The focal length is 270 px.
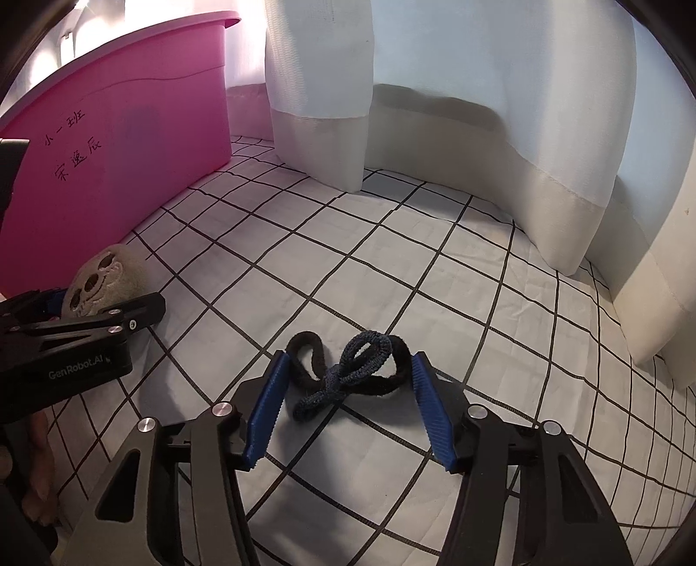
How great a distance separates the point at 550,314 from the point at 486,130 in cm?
15.8

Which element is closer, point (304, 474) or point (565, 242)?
point (304, 474)

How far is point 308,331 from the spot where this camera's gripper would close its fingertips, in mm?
30

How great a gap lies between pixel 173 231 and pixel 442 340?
8.89 inches

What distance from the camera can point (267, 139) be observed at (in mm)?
310

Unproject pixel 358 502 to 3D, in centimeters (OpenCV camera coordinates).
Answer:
(0.4, 8.5, 8.8)

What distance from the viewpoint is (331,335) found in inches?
5.36

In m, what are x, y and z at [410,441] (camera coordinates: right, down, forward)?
(0.027, 0.064, 0.104)

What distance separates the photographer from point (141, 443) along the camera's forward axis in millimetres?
51

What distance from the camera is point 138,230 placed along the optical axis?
0.645ft

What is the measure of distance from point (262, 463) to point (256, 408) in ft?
0.14

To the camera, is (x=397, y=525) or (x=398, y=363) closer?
(x=397, y=525)

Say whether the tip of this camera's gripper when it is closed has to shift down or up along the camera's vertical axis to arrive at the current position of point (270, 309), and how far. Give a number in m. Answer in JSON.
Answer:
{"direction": "up", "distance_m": 0.029}

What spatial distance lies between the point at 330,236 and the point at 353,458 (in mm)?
138

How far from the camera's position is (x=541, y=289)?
0.509 ft

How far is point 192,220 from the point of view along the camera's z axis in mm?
201

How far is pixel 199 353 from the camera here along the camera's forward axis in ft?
0.42

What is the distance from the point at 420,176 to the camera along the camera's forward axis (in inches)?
9.44

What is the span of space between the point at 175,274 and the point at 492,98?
0.928 ft

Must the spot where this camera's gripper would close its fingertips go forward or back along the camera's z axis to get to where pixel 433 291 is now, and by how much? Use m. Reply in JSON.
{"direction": "forward", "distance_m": 0.024}

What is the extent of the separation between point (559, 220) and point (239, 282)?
22.4 cm

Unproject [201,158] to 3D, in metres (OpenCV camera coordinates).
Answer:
(-0.159, -0.149, 0.229)

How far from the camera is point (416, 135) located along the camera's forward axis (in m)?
0.21

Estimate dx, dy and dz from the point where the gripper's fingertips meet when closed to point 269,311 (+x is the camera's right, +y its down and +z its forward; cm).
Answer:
(-4.5, -2.8, 1.6)

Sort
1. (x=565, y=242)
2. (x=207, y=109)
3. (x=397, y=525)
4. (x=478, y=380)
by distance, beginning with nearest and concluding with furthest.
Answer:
(x=397, y=525) < (x=478, y=380) < (x=565, y=242) < (x=207, y=109)

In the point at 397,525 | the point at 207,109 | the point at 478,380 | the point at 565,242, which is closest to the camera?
the point at 397,525

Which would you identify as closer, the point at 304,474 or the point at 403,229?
the point at 304,474
